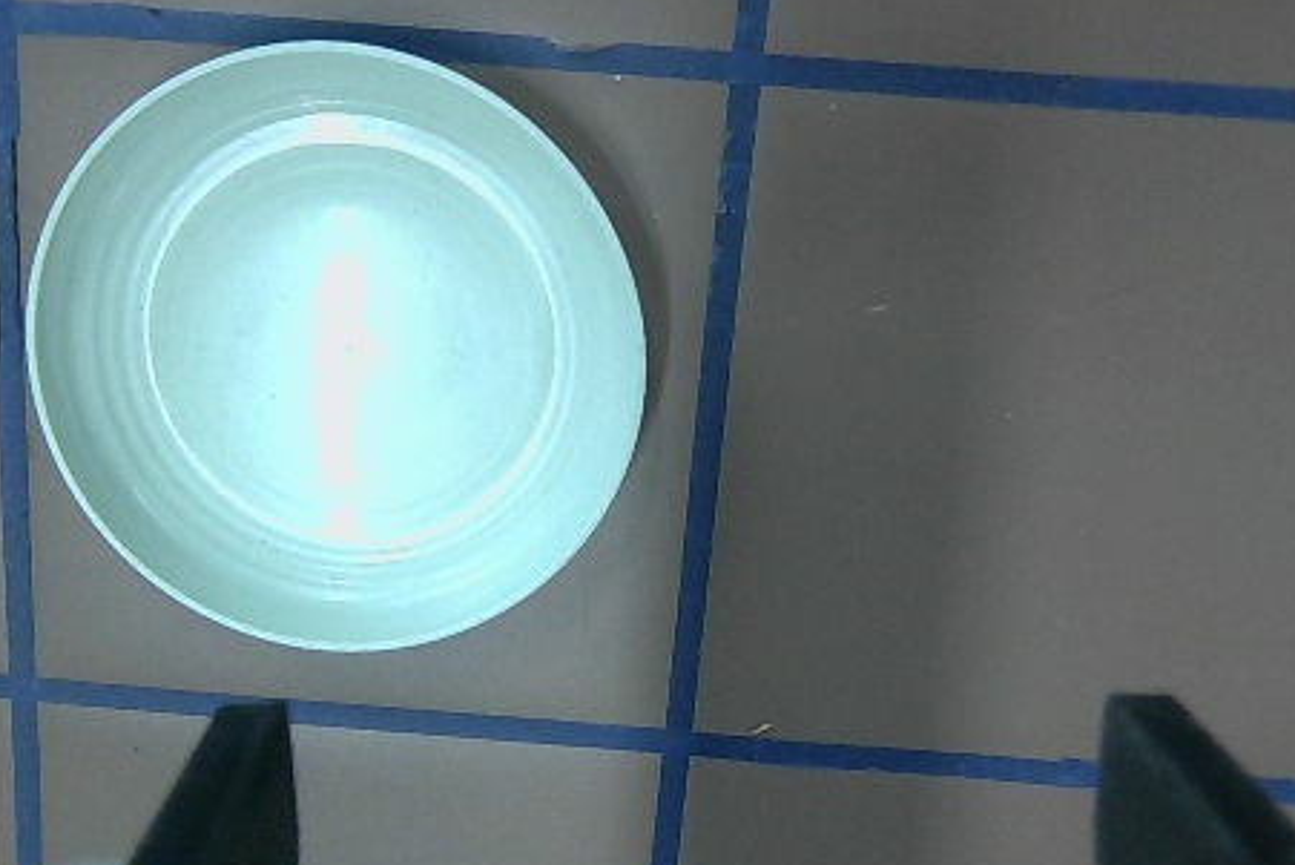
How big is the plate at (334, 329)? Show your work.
Actual size ≈ 19.5 cm
Edge pixels: (27, 346), (644, 346)
Apparent size = 644 - 27 = 617 px
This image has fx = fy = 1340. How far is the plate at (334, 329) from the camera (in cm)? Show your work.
Depth = focal length · actual size / apparent size = 1340 · 19.5 / 617 = 42.4 cm
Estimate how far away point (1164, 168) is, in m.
0.421
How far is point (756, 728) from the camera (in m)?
0.477
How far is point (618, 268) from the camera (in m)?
0.413
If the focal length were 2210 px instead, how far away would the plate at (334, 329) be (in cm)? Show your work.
Depth = focal length · actual size / apparent size = 2210 · 19.5 / 617 = 69.8 cm
